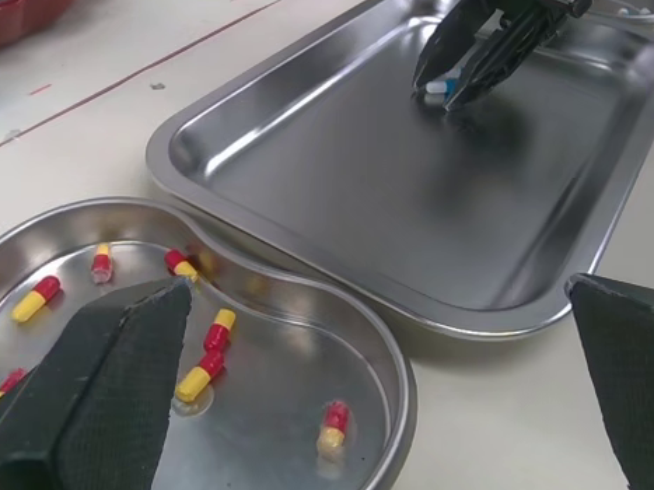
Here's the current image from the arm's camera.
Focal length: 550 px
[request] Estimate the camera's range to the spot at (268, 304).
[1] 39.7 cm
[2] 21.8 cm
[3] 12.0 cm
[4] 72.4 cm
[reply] 2
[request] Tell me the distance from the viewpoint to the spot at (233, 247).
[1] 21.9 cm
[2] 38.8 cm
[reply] 1
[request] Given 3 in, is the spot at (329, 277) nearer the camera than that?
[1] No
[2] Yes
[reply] 1
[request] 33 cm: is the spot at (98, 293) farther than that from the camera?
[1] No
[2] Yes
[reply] 1
